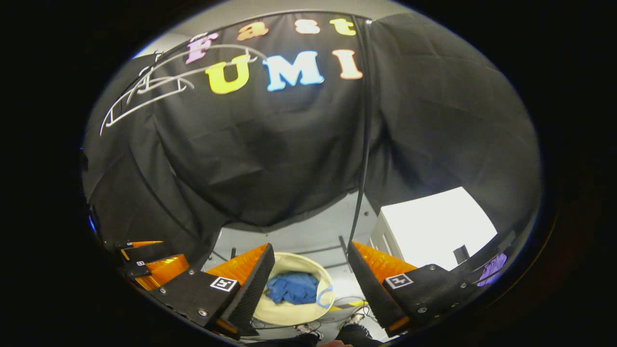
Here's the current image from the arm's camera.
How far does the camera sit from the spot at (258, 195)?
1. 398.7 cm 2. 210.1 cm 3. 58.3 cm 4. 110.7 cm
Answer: 4
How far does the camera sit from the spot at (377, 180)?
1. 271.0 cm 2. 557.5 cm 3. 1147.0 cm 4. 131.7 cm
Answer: 4
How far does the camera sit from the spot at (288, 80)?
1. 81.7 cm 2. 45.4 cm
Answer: 1
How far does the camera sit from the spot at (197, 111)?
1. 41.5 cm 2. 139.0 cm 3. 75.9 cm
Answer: 3
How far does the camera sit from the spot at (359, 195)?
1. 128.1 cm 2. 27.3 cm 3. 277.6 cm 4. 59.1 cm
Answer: 4
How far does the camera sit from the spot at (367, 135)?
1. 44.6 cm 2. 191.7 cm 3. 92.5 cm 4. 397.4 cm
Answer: 1
